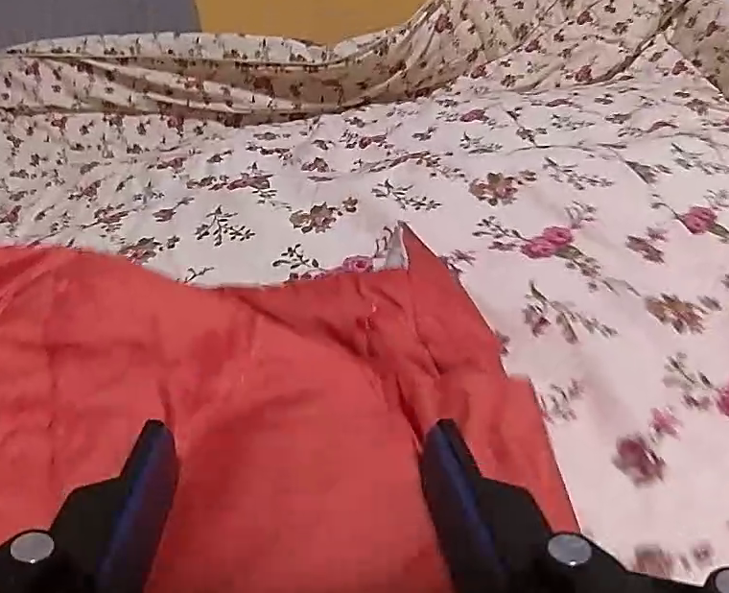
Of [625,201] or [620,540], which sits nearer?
[620,540]

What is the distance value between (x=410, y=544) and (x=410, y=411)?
1.62 inches

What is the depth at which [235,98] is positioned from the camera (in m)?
0.839

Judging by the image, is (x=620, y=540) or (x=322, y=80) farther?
(x=322, y=80)

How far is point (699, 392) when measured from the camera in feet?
0.674

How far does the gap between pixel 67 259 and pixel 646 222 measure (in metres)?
0.275

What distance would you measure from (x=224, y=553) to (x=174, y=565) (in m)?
0.011

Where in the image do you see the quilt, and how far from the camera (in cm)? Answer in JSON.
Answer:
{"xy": [728, 275], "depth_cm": 25.5}

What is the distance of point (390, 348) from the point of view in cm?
16.2

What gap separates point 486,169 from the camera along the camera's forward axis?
1.125 ft

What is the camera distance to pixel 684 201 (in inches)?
12.01

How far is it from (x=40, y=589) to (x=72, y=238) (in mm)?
338

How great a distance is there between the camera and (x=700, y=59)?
2.361ft

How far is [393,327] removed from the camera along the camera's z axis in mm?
168

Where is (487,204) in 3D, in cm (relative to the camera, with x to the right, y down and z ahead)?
(6.8, -5.0, 32.1)

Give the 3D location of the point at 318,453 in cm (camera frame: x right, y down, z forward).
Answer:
(-1.0, 3.5, 12.9)

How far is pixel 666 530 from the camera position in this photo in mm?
165

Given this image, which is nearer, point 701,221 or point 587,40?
point 701,221
